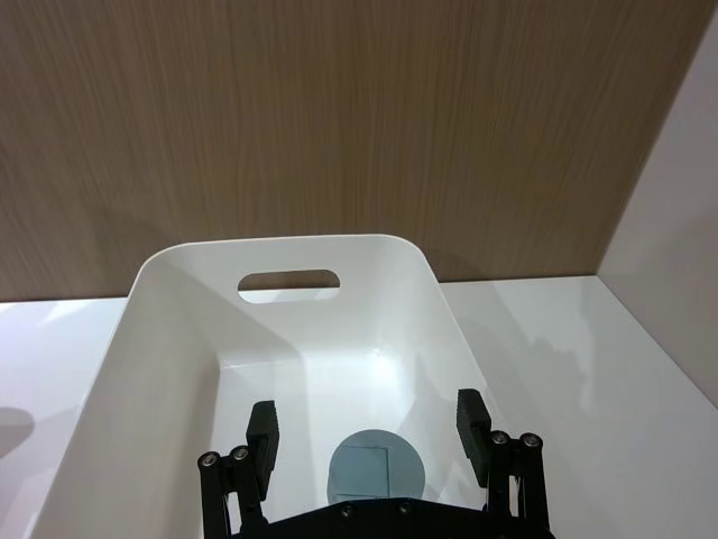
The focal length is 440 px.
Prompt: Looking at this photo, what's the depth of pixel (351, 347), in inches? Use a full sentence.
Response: The z-distance from the camera to pixel (351, 347) is 14.8 in.

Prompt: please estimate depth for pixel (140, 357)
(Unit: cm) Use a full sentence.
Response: Pixel (140, 357) sits 26.5 cm from the camera.

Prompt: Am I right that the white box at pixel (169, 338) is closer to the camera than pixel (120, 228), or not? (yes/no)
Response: Yes

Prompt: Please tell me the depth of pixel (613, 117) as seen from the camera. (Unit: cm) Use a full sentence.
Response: The distance from the camera to pixel (613, 117) is 37.4 cm.

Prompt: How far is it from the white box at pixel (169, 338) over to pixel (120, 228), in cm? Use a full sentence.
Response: From the white box at pixel (169, 338) to pixel (120, 228) it is 14.9 cm.

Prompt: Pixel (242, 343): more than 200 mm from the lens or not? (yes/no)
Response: Yes

